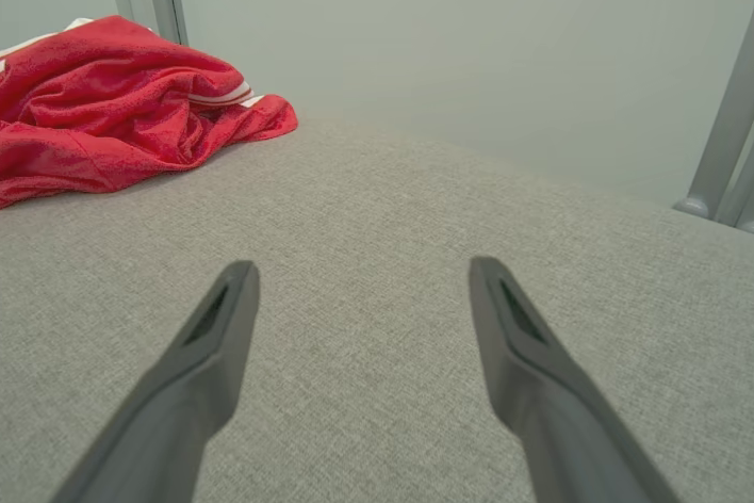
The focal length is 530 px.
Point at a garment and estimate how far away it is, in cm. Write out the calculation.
Pixel: (99, 108)
Edge pixels: (35, 40), (78, 190)
Apparent size = √((78 − 35)² + (190 − 40)²) = 156 px
Actual size ≈ 10.8 cm
Depth = focal length × actual size / apparent size = 530 × 10.8 / 156 = 36.7 cm
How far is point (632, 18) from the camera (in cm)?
58.2
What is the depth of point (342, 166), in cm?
39.7
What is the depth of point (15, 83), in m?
0.367
